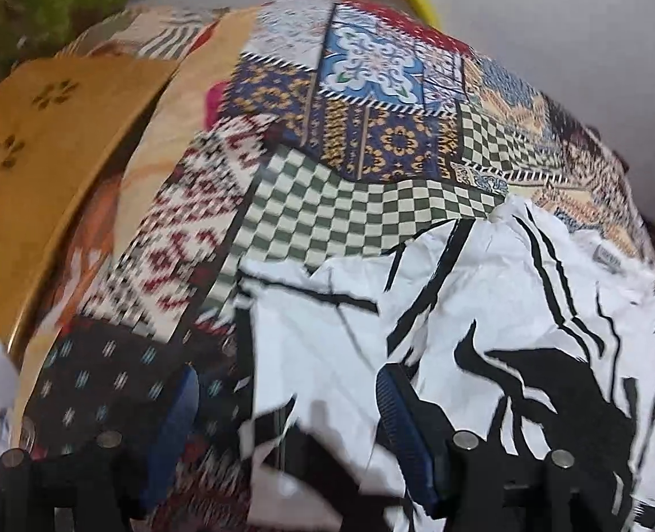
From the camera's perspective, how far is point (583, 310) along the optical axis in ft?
0.725

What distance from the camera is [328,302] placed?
231 mm

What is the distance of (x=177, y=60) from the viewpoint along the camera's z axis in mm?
431

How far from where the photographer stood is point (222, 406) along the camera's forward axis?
16.8cm

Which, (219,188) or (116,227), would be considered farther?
(219,188)

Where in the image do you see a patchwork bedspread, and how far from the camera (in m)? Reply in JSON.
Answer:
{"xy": [344, 152], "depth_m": 0.354}

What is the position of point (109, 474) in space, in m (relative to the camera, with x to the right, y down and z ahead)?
(-0.045, 0.045, 0.054)

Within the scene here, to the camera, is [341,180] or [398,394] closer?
[398,394]

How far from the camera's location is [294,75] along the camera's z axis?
37.3 cm

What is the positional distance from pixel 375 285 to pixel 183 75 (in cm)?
37.0

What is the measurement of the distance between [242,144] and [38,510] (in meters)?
0.302

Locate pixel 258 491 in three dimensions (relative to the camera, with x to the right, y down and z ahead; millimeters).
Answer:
(-33, 116, 151)

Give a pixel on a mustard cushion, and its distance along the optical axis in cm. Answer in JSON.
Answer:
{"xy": [0, 187], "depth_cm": 25.5}

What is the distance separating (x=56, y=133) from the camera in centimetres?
30.8

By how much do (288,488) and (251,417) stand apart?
43mm

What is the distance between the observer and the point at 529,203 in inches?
11.01

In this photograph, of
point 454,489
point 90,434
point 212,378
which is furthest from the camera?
point 212,378

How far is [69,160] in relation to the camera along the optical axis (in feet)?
0.969

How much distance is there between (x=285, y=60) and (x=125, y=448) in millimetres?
434
